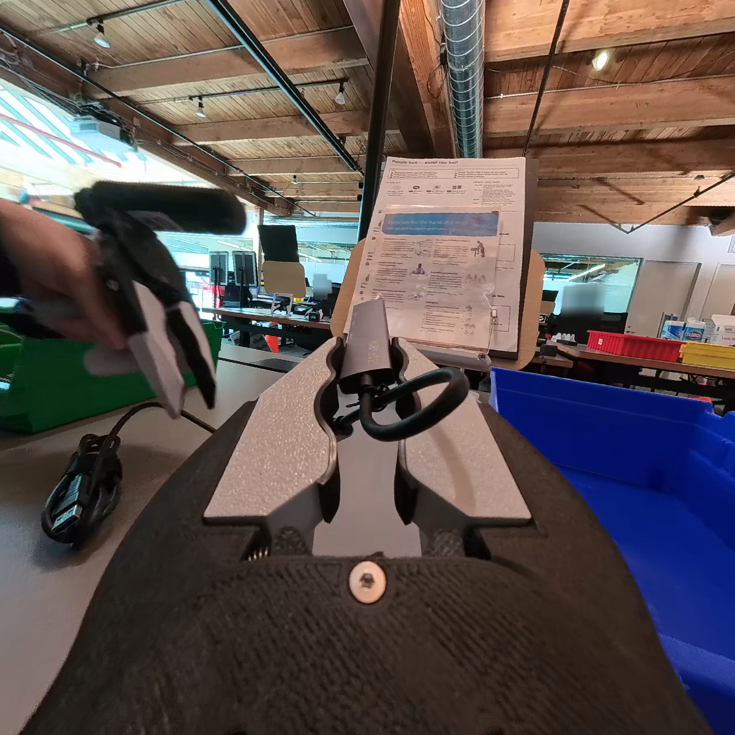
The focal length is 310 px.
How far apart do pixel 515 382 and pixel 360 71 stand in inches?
183.31

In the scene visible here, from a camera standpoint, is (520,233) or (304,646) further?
(520,233)

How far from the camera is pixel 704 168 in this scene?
4.033m

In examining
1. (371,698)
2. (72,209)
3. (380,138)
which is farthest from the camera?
(72,209)

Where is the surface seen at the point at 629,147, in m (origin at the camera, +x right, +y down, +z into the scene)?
(3.618, -3.027, 4.252)

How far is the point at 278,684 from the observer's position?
4.0 centimetres

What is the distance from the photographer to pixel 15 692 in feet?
0.391

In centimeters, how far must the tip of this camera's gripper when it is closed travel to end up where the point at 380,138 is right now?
99.7

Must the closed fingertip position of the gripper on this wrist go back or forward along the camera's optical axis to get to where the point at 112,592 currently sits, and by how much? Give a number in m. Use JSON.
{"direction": "back", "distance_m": 0.101}

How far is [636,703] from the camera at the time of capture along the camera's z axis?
39mm

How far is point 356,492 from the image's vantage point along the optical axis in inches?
10.61

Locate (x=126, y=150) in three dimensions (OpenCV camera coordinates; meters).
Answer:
(-3.309, -2.988, 4.241)

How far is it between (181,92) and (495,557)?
630.6 centimetres

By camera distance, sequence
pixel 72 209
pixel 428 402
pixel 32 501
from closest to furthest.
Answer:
1. pixel 428 402
2. pixel 32 501
3. pixel 72 209

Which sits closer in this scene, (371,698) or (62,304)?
(371,698)

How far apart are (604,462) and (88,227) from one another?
6966 millimetres

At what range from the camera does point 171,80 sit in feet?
12.209

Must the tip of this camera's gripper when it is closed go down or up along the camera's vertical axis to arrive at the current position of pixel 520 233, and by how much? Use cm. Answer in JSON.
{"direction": "up", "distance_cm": 21.9}

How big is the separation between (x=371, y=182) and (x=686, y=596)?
1.028 m

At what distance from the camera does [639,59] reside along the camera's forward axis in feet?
9.747

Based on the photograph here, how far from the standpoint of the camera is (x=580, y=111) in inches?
134.75

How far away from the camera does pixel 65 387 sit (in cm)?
31.5

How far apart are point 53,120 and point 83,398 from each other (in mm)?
6656

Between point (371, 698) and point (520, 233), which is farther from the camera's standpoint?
point (520, 233)

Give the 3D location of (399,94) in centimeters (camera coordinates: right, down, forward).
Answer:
(30.3, -259.0, 292.4)

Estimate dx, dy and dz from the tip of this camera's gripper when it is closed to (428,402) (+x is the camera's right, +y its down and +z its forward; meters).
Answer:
(0.019, 0.025, -0.059)

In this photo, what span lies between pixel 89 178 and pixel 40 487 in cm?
692.1
